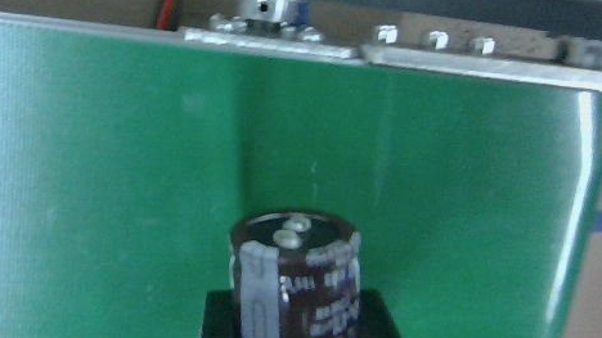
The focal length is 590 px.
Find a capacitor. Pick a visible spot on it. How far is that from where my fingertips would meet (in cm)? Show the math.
Where the fingertips would meet: pixel (292, 326), depth ≈ 16.0 cm
Capacitor: pixel (293, 264), depth ≈ 12.5 cm
Ahead = object depth − fingertip depth = 12.5 − 16.0 = -3.5 cm
Right of the fingertips ≈ -0.2 cm
Down from the fingertips ≈ -2.6 cm
Distance = √(ahead² + right² + down²) = √((-3.5)² + (-0.2)² + (-2.6)²) = 4.4 cm
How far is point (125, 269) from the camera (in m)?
0.169
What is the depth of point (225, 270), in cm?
17.1
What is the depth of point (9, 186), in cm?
16.2
